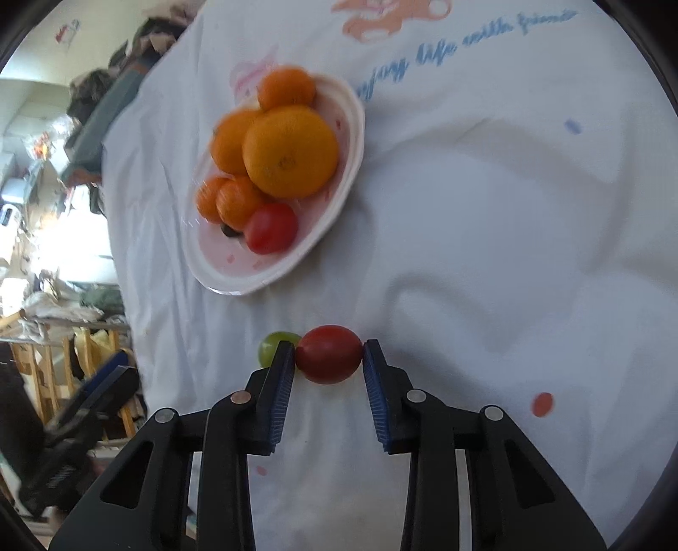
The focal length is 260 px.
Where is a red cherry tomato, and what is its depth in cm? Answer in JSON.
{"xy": [329, 354], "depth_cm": 11.0}
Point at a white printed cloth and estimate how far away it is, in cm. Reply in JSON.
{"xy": [487, 237], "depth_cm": 10.3}
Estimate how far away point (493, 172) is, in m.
0.101
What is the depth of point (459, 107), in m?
0.109
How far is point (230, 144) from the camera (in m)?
0.170
